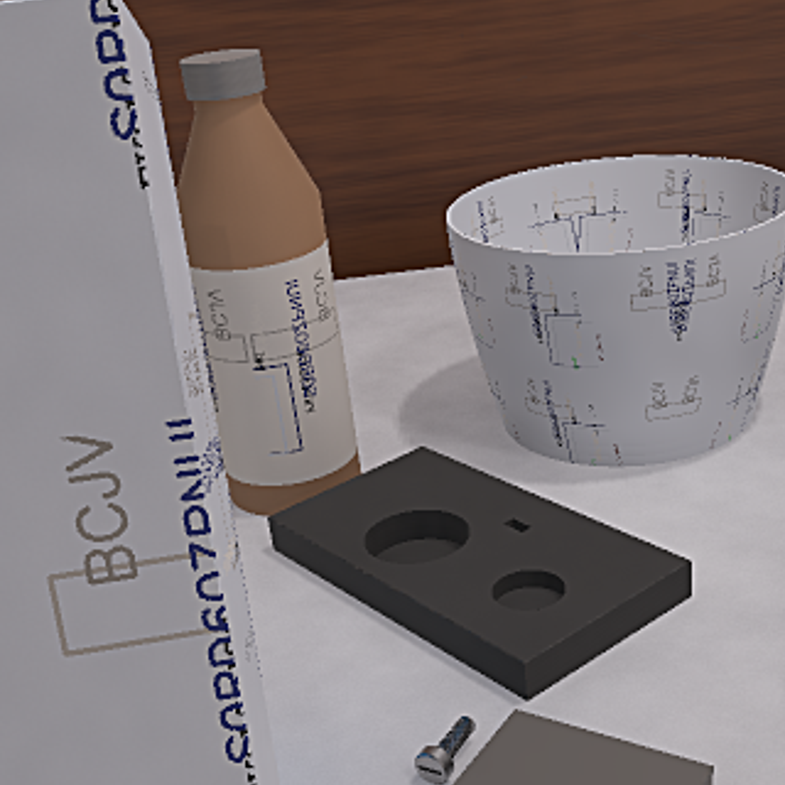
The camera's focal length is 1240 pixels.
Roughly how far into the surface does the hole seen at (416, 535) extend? 1.3cm.
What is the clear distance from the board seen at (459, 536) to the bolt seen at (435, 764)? 2.4cm.
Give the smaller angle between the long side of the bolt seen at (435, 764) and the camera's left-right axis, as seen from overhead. 59 degrees.
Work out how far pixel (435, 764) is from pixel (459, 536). 13.6cm.
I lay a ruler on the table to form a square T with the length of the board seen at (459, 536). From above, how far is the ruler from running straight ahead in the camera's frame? 52 degrees.
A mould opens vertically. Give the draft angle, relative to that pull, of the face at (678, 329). 9 degrees.
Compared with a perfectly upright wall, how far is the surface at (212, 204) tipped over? 25 degrees.
